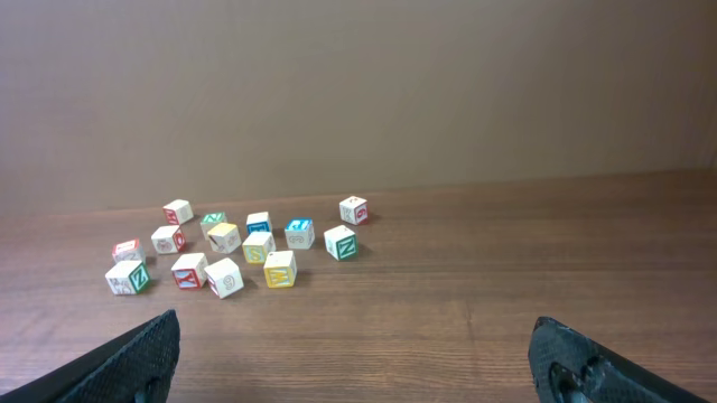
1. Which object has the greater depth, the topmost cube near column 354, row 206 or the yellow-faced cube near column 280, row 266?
The topmost cube
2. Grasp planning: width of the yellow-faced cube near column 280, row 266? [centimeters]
3.6 cm
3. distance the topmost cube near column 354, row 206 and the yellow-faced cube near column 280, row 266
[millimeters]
159 mm
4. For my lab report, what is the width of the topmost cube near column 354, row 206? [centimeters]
4.1 cm
